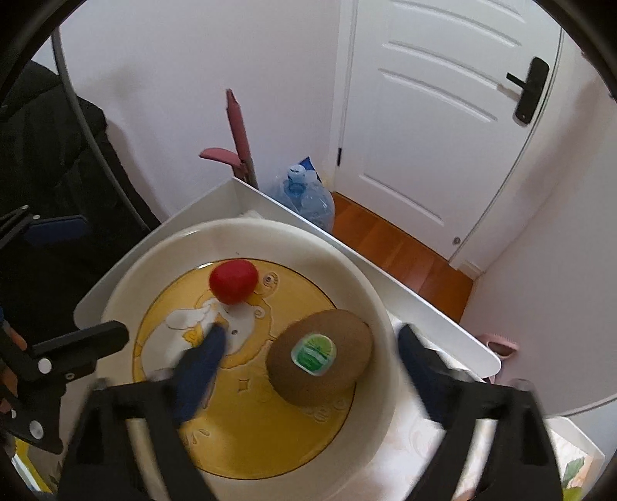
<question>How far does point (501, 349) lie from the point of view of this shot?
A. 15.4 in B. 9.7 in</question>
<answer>A</answer>
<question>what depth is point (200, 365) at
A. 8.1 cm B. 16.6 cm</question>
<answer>A</answer>
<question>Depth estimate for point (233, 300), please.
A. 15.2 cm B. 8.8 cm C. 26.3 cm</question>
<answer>A</answer>
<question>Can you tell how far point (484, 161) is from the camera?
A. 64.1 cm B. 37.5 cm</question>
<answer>A</answer>
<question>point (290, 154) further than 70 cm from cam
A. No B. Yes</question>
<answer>B</answer>
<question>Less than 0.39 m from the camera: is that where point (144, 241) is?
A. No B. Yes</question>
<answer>B</answer>
